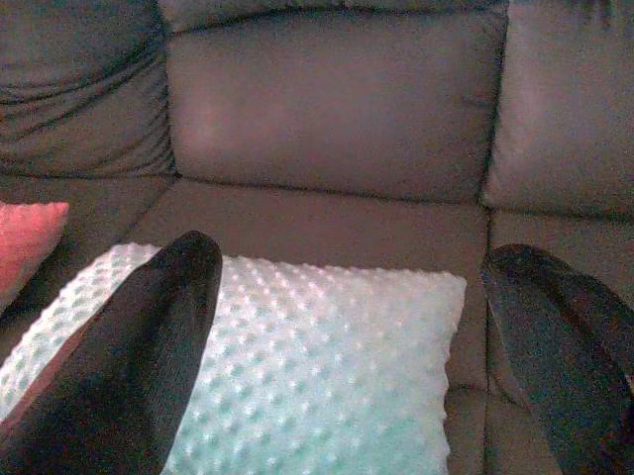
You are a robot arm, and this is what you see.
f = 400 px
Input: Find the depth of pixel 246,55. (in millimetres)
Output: 599mm
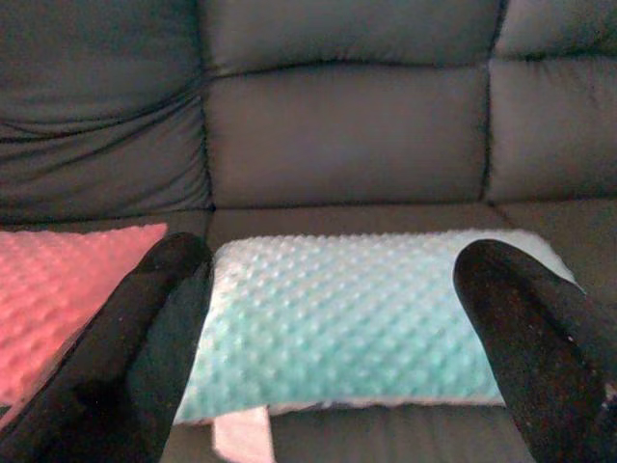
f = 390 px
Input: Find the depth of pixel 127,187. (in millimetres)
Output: 663mm
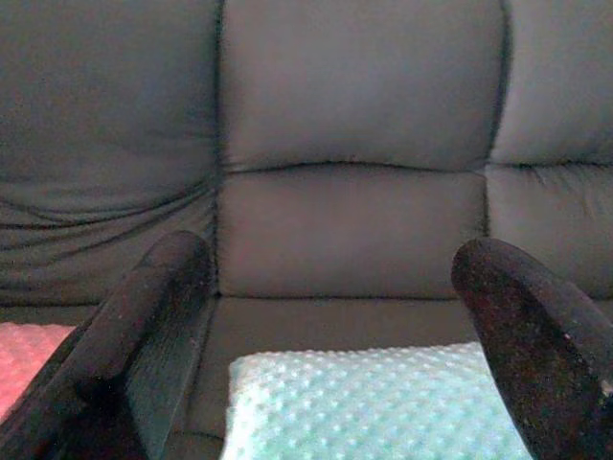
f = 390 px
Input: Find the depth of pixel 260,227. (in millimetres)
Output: 715mm
